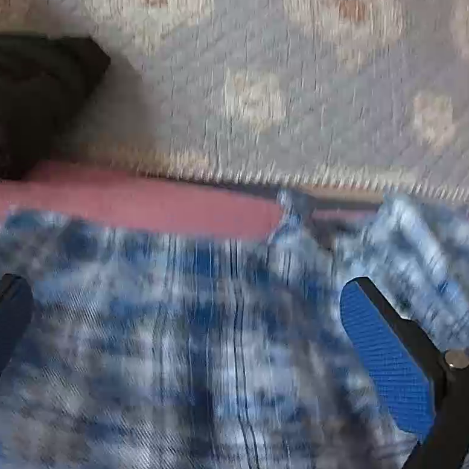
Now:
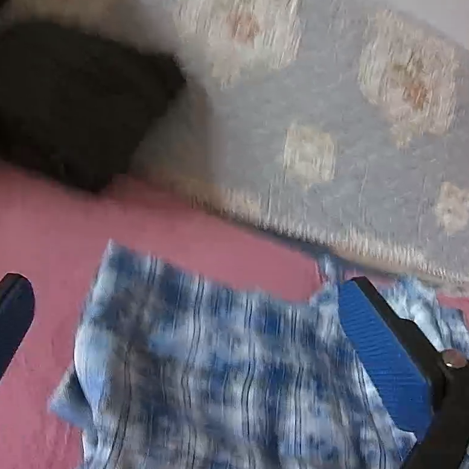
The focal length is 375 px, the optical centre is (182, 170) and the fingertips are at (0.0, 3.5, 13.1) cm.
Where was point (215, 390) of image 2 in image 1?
[115, 338]
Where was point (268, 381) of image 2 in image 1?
[190, 323]
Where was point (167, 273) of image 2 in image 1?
[73, 225]
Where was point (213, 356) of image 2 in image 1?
[114, 300]
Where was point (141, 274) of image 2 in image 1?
[37, 227]
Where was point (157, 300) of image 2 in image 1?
[54, 250]
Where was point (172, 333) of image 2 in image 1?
[65, 279]
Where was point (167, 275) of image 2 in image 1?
[73, 227]
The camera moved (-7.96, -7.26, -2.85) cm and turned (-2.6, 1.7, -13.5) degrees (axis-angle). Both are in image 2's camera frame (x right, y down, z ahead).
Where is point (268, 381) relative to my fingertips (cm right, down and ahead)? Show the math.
In image 1: (190, 323)
Lens distortion: too large to triangulate
Depth: about 22.7 cm
Right of the camera: about 6.0 cm
Down from the camera: about 14.7 cm
Offset = (right, down, depth) - fingertips = (6.0, 14.7, 22.7) - (0.0, 3.5, 13.1) = (6.0, 11.2, 9.6) cm
Would the fingertips close on that exact spot? no
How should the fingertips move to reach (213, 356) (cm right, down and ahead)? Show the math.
In image 1: (114, 300)
Lens distortion: large, but it mostly cancels out here
Corrected for the turn = (114, 300) rotated by (2.6, -1.7, 13.5) degrees = (77, 262)
Disparity in x = 77 - 213 = -136 px
Pixels from centre = 77 - 182 = -105 px
Depth = (focal length * move right - pixels from centre * move ahead) / disparity = (375 * (-7.96) - (-105) * (-2.85)) / (-136) = (-2985 - 299.25) / (-136) = -3284.25 / (-136) = 24.1 cm
Right of the camera: about 2.2 cm
Down from the camera: about 13.1 cm
Offset = (right, down, depth) - fingertips = (2.2, 13.1, 24.1) - (0.0, 3.5, 13.1) = (2.2, 9.6, 11.0) cm
Would the fingertips close on that exact spot? no
